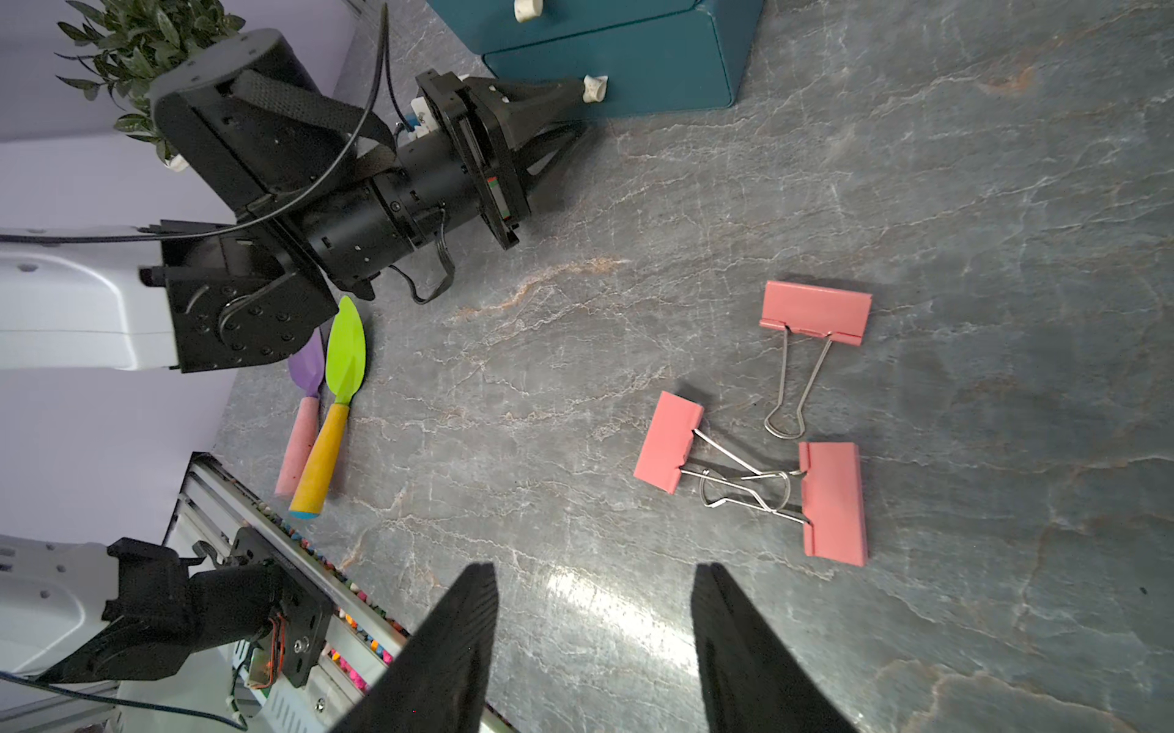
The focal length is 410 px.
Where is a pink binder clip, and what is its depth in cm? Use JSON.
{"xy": [825, 314], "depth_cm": 21.8}
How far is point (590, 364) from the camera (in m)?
0.295
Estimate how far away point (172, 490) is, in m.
0.583
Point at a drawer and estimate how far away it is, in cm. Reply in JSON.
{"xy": [670, 62], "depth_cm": 26.3}
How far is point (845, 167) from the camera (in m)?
0.240
